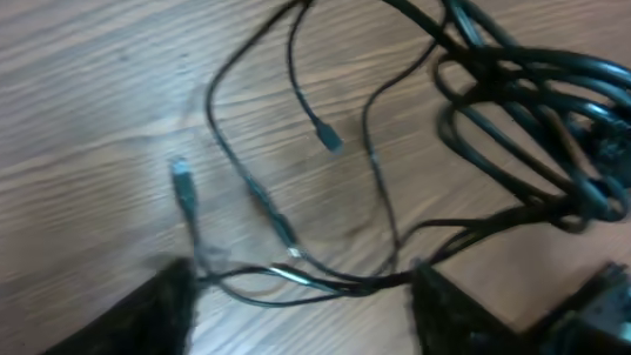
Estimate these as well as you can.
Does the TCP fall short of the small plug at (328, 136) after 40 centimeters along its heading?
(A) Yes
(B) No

(B)

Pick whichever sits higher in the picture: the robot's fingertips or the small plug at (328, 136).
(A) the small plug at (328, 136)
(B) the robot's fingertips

(A)

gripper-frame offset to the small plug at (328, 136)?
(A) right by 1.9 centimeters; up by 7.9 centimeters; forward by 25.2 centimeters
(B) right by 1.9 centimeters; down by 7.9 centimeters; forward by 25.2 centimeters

(B)

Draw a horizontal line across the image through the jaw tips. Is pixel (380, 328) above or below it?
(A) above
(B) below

(B)

